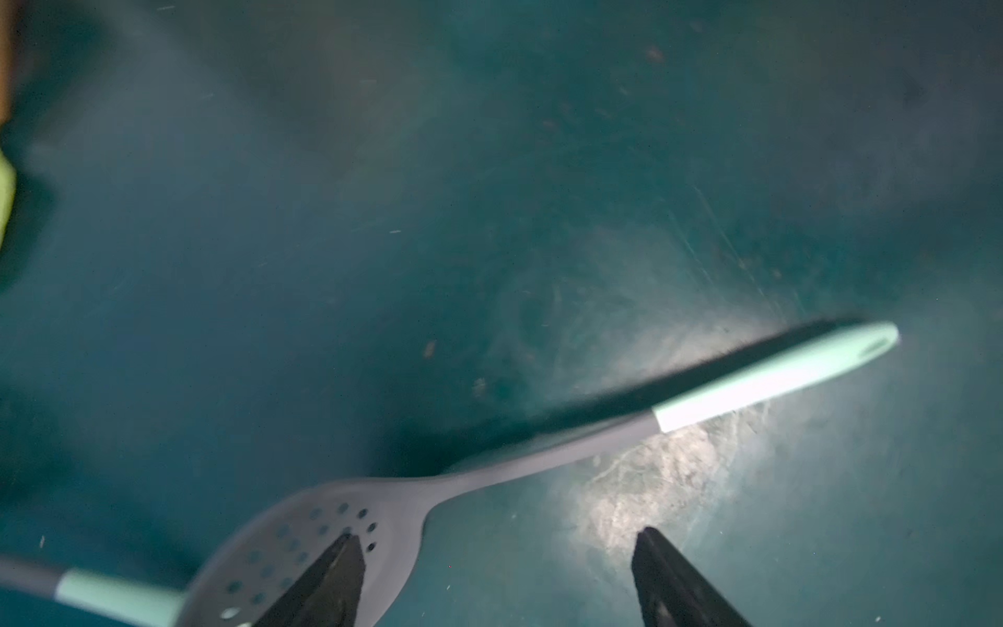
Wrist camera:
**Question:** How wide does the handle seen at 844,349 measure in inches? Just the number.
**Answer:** 0.7

